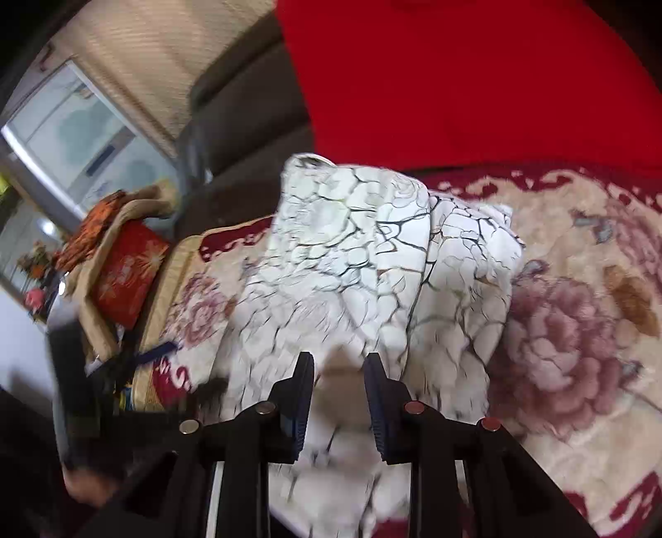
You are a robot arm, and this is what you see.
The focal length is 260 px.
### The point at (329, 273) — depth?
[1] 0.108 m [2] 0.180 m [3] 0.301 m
2

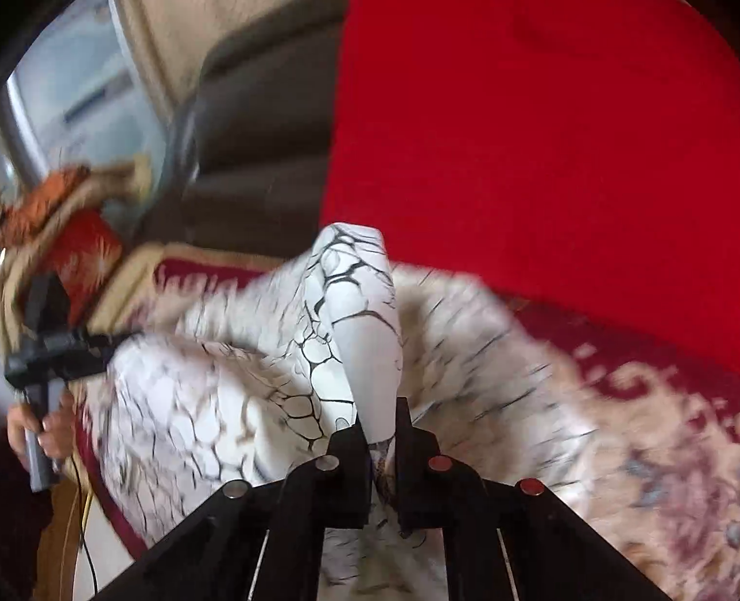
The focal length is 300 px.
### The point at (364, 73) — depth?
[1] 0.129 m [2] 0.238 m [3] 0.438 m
2

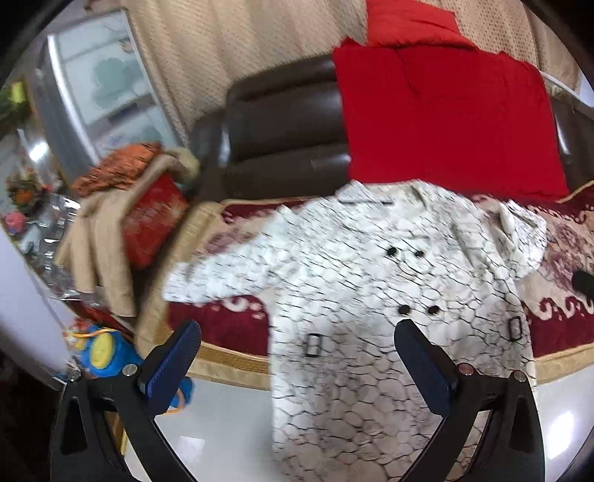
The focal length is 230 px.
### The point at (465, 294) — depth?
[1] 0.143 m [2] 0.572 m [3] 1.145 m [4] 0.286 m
4

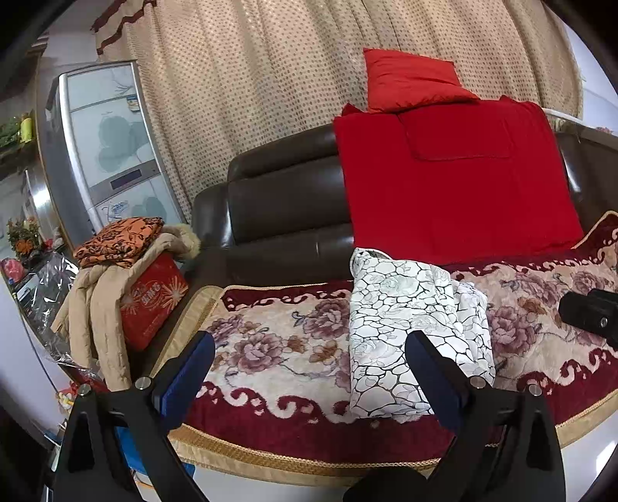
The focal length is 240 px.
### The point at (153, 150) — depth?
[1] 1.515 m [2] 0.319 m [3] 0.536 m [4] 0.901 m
4

